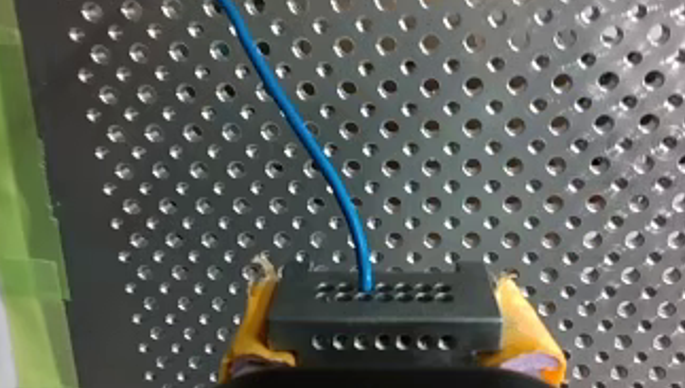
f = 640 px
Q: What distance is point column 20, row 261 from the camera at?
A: 37.1 cm from the camera.
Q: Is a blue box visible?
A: no
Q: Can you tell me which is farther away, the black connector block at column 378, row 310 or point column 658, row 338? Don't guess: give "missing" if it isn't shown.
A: That's point column 658, row 338.
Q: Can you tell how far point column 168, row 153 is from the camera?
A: The depth is 33.4 cm.
